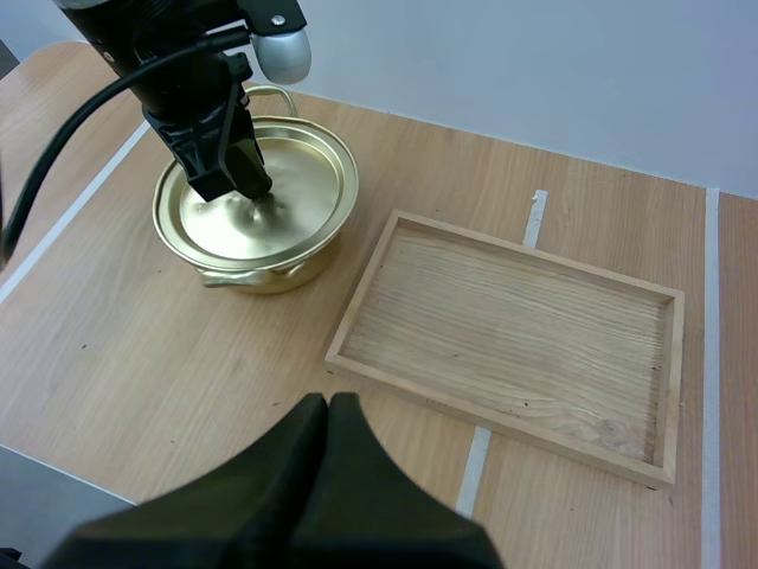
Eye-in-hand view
If the robot shifts sideways to the camera's right, does it go toward or away from the wooden tray at x=551, y=350?
=> Toward.
To set a sponge in the opposite half of the image from the part of the wooden tray at x=551, y=350, should the robot put it in the left or right half?
=> Left.
